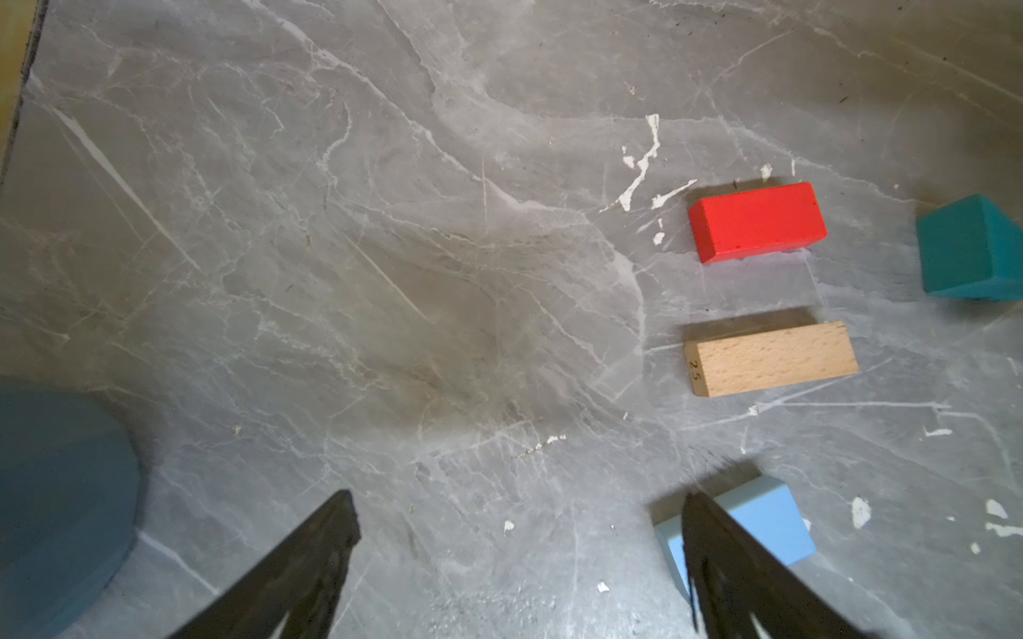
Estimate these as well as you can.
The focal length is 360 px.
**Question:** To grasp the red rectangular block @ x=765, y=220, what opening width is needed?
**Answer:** Around 0.031 m across.

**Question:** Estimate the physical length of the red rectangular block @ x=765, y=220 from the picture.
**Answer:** I'd guess 0.063 m.

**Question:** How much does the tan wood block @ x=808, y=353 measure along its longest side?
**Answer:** 0.076 m end to end.

